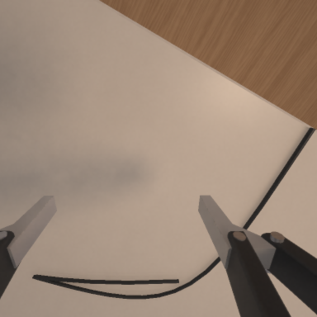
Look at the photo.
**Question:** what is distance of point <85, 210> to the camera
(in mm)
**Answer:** around 169 mm

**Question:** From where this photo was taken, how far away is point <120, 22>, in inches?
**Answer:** around 4.6 in

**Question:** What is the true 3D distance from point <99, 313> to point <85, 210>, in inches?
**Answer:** around 6.6 in

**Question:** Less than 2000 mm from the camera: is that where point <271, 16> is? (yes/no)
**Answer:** yes

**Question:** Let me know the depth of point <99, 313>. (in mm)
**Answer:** around 231 mm

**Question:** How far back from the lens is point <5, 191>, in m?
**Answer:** around 0.153 m

